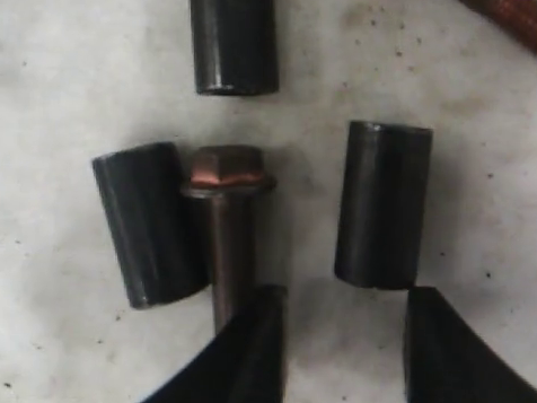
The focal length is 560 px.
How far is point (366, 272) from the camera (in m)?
0.113
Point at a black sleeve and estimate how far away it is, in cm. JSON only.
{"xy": [383, 206], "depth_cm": 11.2}
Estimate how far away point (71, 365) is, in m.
0.140
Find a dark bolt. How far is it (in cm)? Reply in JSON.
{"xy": [228, 230], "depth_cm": 12.2}
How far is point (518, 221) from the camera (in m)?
0.124
